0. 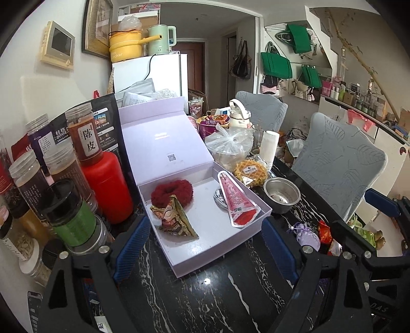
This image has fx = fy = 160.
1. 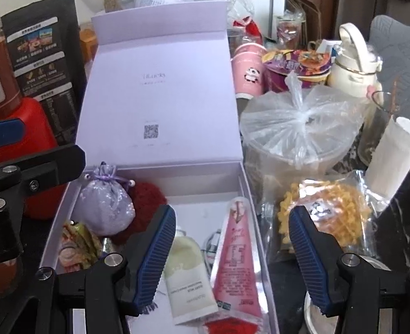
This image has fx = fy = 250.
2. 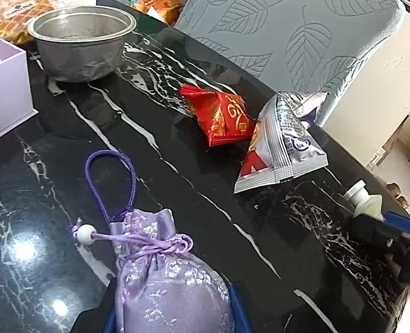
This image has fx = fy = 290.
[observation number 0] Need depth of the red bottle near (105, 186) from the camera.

0.266 m

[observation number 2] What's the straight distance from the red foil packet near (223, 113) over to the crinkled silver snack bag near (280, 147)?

0.051 m

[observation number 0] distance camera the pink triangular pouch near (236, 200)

0.354 m

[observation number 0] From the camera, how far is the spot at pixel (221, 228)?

0.327 m

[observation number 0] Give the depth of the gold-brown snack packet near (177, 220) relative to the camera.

0.294 m

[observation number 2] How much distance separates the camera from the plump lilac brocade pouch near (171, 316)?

0.081 m

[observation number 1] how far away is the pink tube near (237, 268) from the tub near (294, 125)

0.169 m

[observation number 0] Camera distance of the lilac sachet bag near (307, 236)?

0.252 m

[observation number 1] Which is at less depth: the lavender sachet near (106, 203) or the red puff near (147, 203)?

the lavender sachet

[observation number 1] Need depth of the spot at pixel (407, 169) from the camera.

0.230 m

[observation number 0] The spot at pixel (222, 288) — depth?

0.218 m

